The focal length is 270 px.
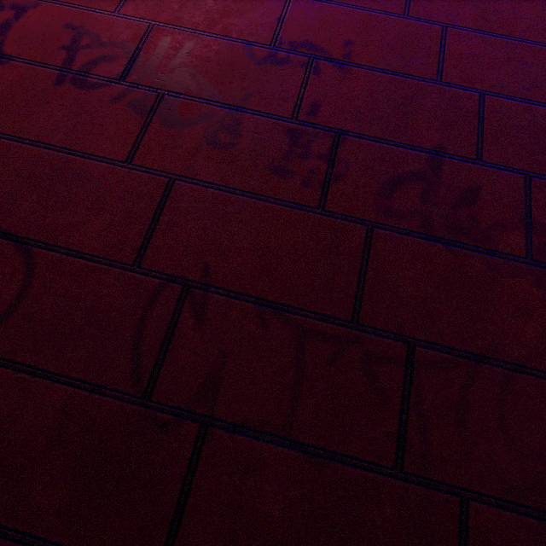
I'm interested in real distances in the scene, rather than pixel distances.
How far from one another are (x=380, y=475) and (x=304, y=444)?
0.98ft

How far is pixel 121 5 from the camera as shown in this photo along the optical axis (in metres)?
1.71

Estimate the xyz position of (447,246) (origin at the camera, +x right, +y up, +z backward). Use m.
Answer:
(0.82, 0.12, -1.29)

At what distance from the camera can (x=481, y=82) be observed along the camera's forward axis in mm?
1594

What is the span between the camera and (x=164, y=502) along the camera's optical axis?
98 cm

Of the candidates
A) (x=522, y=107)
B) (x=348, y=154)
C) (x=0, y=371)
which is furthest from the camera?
(x=522, y=107)

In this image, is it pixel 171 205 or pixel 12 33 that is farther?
pixel 12 33

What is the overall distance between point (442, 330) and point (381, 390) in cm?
38

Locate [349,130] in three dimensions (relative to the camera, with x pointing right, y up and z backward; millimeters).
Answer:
(412, 771, -1473)

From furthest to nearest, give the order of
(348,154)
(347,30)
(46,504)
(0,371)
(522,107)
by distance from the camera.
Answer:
(347,30)
(522,107)
(348,154)
(0,371)
(46,504)

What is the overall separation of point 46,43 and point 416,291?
2461 mm

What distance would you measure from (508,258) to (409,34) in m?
1.49

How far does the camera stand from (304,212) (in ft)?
4.35

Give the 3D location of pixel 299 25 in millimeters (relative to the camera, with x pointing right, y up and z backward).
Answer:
(167, 1538, -1694)

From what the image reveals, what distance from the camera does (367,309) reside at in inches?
47.1

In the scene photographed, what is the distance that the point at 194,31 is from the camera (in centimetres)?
166

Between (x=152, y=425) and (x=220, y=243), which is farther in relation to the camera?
(x=220, y=243)

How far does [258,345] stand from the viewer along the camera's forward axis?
1143 millimetres

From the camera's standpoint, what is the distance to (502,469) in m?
1.03

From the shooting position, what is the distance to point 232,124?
4.80ft

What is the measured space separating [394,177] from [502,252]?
0.61 meters

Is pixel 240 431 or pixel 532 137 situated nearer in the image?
pixel 240 431

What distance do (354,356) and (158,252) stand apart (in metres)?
0.98
